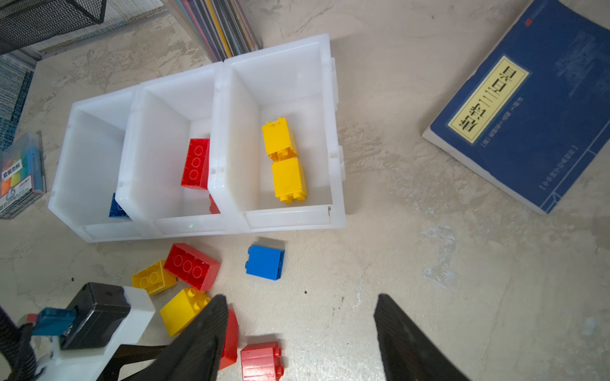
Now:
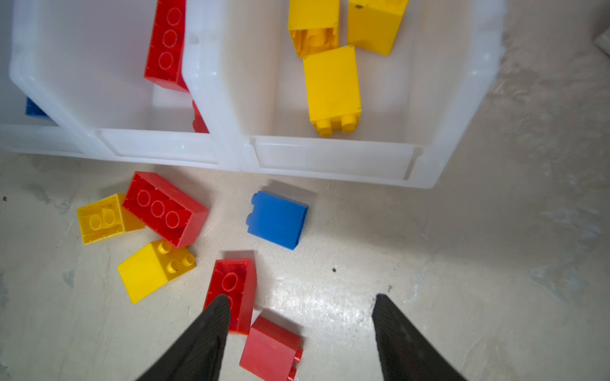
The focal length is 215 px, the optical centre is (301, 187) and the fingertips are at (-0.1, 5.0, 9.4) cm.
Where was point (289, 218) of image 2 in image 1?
[272, 260]
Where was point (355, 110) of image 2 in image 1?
[299, 190]
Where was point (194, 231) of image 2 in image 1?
[211, 279]
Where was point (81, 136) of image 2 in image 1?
[145, 225]
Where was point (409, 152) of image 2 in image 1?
[326, 209]
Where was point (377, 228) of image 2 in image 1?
[329, 258]
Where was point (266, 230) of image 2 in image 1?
[259, 271]
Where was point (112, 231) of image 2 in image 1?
[156, 287]
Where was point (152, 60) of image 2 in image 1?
[185, 175]
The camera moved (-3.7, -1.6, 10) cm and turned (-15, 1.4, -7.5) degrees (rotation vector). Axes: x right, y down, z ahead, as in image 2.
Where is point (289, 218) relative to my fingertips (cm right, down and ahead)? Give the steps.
In image 1: (272, 260)
Lens distortion: small
Corrected for the turn = (272, 260) rotated by (15, -1.4, 7.5) degrees = (263, 197)
Shift in x = 263 − 289 = -26 px
Pixels from centre = 263 − 301 = -38 px
Depth = (focal length × move right − pixels from centre × move ahead) ÷ shift = (215 × (-3.7) − (-38) × 10) ÷ (-26) = (-795.5 − (-380)) ÷ (-26) = -415.5 ÷ (-26) = 16.0 cm
Right of the camera ≈ -1.0 cm
Down from the camera ≈ 2.1 cm
From the fingertips = (right, down, depth) − fingertips = (-1.0, 2.1, 16.0) − (-0.1, 5.0, 9.4) = (-0.9, -2.9, 6.6) cm
Between the fingers? no
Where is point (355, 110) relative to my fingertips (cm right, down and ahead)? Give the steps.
In image 1: (299, 190)
Lens distortion: small
Corrected for the turn = (299, 190) rotated by (15, -1.4, 7.5) degrees = (297, 132)
Shift in x = 297 − 355 = -58 px
Pixels from centre = 297 − 301 = -4 px
Depth = (focal length × move right − pixels from centre × move ahead) ÷ shift = (215 × (-3.7) − (-4) × 10) ÷ (-58) = (-795.5 − (-40)) ÷ (-58) = -755.5 ÷ (-58) = 13.0 cm
Right of the camera ≈ 3.3 cm
Down from the camera ≈ -4.4 cm
From the fingertips = (right, down, depth) − fingertips = (3.3, -4.4, 13.0) − (-0.1, 5.0, 9.4) = (3.4, -9.4, 3.6) cm
Between the fingers? no
